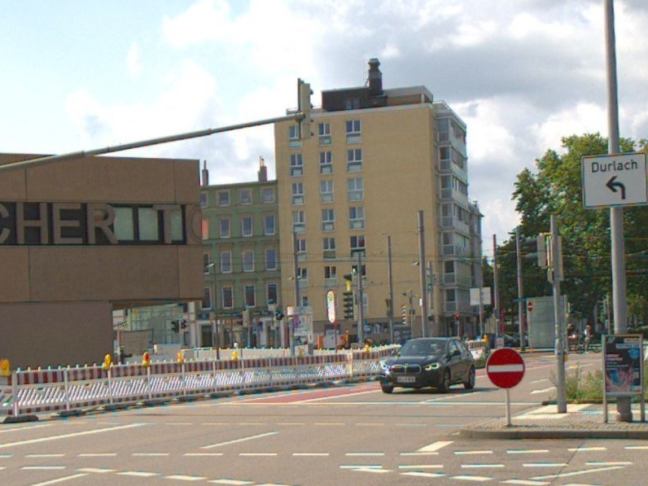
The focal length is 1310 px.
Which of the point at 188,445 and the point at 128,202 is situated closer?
the point at 188,445

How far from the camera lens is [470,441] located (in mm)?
18405

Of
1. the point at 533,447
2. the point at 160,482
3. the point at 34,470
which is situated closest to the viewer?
the point at 160,482

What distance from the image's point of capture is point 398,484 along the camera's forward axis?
13297 mm

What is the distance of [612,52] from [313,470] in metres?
8.67

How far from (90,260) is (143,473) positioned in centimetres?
2989

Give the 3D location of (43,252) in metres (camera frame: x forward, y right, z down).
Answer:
(43.08, -9.27, 0.29)

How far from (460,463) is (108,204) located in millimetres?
30693

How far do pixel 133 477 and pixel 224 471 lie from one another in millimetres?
1059

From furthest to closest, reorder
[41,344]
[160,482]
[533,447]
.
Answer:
[41,344] → [533,447] → [160,482]

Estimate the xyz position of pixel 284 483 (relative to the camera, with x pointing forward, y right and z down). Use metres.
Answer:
(13.56, -0.41, 2.38)

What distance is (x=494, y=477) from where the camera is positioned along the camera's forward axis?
1380cm

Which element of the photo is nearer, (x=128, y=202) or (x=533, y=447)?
(x=533, y=447)

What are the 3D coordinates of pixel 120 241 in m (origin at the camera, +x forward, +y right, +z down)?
(44.92, -7.00, -0.06)

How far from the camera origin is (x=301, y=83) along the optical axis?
2654cm

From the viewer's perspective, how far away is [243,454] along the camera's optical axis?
17.0 metres

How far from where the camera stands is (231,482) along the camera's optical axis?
13651 millimetres

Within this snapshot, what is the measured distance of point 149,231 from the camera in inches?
1795

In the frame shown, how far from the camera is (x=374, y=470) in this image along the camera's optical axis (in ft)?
48.3

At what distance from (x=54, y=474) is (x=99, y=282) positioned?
29.7m

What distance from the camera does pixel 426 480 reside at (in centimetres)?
1362

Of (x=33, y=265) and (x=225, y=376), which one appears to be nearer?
(x=225, y=376)

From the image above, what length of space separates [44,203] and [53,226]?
0.79 m
